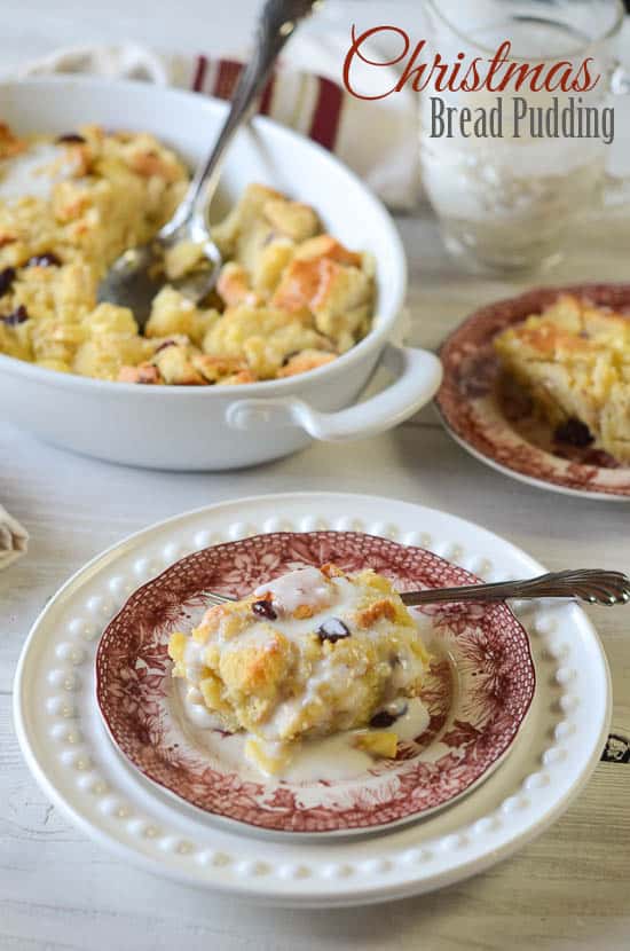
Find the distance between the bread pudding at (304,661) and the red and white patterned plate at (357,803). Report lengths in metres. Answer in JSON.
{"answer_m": 0.056}
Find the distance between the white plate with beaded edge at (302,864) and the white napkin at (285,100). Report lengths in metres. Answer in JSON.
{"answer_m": 0.586}
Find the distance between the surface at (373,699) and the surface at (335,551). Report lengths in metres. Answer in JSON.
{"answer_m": 0.098}
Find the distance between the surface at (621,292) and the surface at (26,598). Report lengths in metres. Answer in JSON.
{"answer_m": 0.378}
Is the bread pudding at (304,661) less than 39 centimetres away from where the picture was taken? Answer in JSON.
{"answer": false}
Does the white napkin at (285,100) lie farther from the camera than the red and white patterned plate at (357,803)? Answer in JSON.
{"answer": true}
